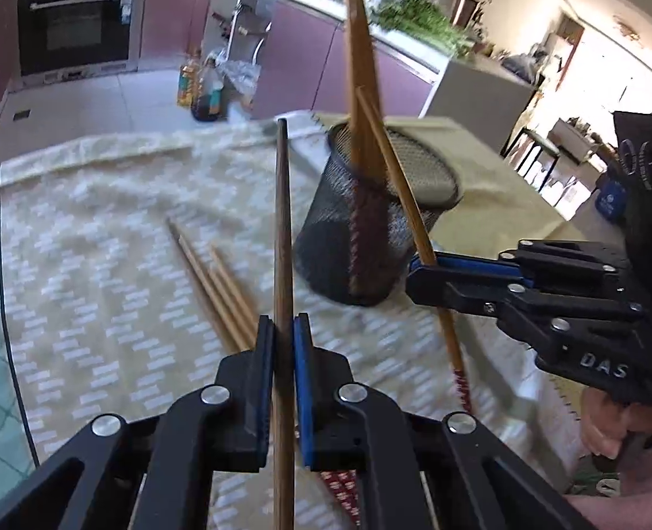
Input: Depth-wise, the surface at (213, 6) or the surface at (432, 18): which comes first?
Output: The surface at (432, 18).
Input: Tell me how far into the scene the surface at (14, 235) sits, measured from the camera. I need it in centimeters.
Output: 17.8 cm.
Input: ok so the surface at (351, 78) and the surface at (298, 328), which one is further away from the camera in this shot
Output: The surface at (351, 78).
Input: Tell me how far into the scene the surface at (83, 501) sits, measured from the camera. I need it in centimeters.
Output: 4.2 cm.
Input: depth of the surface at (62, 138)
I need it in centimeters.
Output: 125.6 cm.
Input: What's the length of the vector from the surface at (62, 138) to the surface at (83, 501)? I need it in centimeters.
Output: 182.1 cm.
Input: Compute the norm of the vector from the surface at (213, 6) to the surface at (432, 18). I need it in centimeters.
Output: 148.6 cm.
